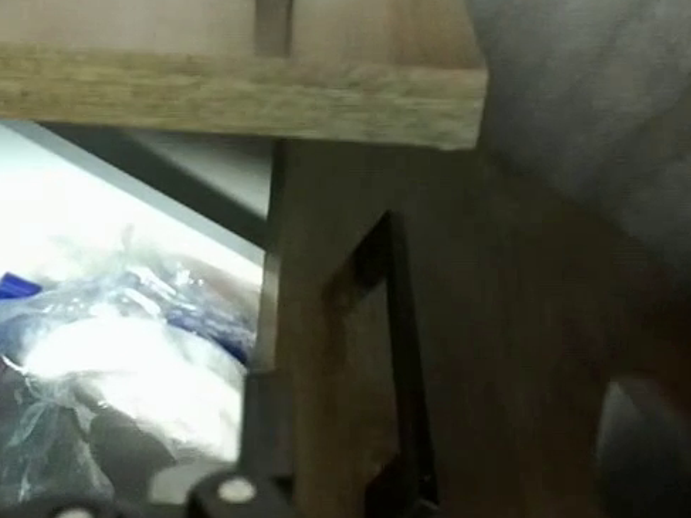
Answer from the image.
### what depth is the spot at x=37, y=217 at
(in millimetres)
520 mm

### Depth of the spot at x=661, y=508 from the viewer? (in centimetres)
14.4 cm

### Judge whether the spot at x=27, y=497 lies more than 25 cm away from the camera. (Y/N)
Y

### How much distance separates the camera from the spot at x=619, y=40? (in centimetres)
93.0 cm

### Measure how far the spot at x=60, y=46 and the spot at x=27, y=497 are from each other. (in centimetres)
25.7 cm

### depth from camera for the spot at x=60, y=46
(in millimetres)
228 mm

